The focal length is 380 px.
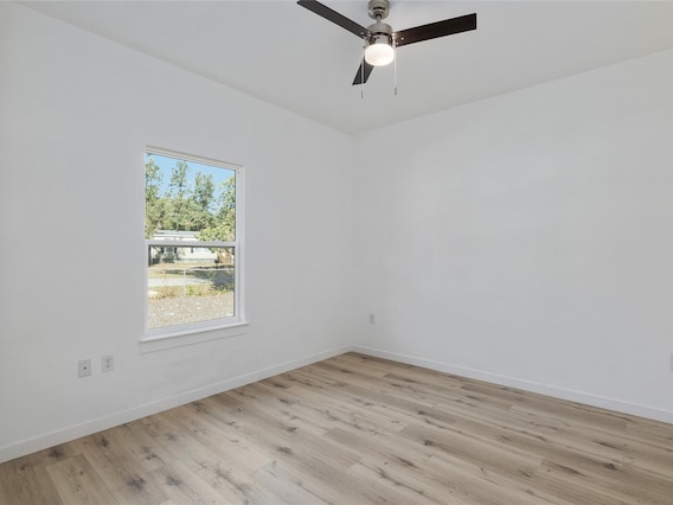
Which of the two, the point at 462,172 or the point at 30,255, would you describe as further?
the point at 462,172

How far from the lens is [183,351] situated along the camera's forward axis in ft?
10.3

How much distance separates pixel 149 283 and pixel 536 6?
3.29 m

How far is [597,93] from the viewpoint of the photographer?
2.99 metres

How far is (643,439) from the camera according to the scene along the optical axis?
97.4 inches

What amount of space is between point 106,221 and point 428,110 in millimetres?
3102

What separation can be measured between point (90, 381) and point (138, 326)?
45 cm

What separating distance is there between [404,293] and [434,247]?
2.07 ft

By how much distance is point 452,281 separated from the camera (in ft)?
12.6

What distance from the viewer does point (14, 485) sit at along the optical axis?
2.09 m

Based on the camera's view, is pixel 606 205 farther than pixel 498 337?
No

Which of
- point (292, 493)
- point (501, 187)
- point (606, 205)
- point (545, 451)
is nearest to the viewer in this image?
point (292, 493)

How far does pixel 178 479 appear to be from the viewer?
2.13 meters

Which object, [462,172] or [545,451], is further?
[462,172]

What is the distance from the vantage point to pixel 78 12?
243 cm

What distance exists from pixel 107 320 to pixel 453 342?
120 inches

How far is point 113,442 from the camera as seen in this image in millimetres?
2518

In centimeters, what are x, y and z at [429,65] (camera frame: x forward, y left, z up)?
(298, -74, 148)

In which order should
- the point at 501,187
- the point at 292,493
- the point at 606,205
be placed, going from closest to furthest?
1. the point at 292,493
2. the point at 606,205
3. the point at 501,187

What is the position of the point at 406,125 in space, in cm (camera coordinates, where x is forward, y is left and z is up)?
(421, -79, 142)

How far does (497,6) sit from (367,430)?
288 centimetres

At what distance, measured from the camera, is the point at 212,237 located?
3.47m

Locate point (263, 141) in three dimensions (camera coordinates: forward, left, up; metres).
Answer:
(3.76, 0.71, 1.09)
